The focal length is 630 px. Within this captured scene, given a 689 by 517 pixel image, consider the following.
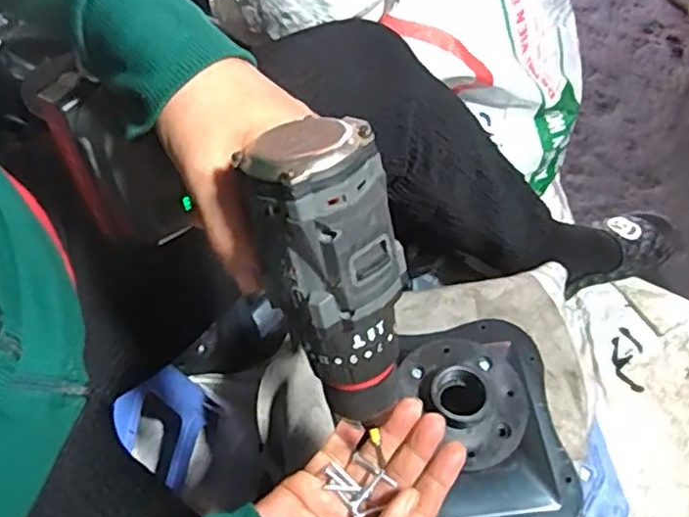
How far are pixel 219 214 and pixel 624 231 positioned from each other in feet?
2.313

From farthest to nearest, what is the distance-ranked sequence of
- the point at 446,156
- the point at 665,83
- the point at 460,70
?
the point at 665,83 > the point at 460,70 > the point at 446,156

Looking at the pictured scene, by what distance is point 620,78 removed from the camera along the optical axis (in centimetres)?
109.1

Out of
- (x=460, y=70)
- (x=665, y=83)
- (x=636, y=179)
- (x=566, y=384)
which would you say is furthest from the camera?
(x=665, y=83)

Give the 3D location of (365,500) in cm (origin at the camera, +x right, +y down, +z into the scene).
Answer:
(1.2, 14.1, 36.7)

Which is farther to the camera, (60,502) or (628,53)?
(628,53)

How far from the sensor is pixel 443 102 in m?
0.589

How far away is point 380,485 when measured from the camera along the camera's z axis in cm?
37.0

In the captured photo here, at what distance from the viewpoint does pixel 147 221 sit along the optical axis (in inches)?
14.65

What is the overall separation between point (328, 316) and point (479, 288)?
0.344 meters

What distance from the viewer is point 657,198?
0.942 meters

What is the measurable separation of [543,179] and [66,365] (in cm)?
67.8

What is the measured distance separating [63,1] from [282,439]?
1.290ft

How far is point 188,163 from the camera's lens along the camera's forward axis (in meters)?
0.275

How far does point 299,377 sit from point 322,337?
0.288m

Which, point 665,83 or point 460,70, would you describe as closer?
point 460,70

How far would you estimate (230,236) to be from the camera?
0.280 metres

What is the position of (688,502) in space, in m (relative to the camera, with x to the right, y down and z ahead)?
(0.387, 0.275, 0.715)

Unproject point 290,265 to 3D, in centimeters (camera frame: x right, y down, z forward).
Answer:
(-2.2, 0.3, 26.0)

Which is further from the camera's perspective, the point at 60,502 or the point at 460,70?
the point at 460,70

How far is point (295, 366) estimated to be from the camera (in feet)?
1.820

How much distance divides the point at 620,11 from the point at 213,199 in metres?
1.120

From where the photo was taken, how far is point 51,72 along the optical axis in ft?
2.692
